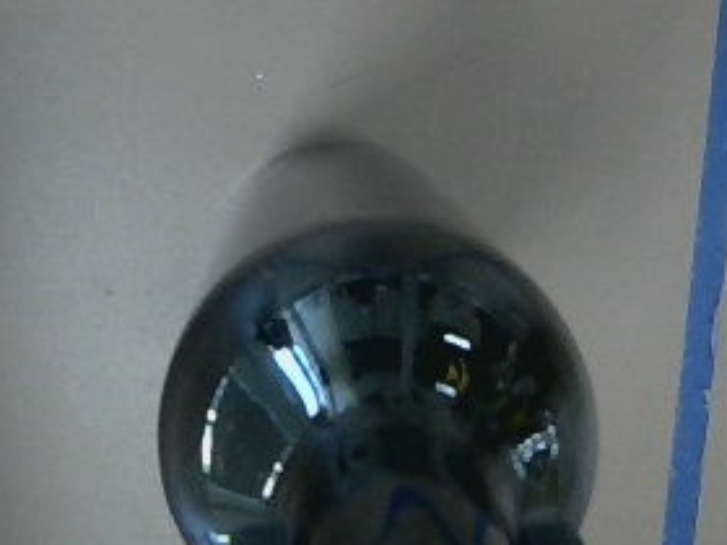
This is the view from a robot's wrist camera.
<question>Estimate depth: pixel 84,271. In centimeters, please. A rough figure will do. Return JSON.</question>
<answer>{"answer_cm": 35}</answer>
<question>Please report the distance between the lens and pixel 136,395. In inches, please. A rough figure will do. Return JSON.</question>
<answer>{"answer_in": 14}</answer>
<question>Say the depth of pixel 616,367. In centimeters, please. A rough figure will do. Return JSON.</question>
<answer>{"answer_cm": 36}</answer>
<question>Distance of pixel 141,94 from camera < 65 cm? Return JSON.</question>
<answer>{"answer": true}</answer>
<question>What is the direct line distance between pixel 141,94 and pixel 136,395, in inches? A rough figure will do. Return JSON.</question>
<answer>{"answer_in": 3}</answer>
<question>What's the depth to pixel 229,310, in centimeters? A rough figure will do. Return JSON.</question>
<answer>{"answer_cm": 20}</answer>
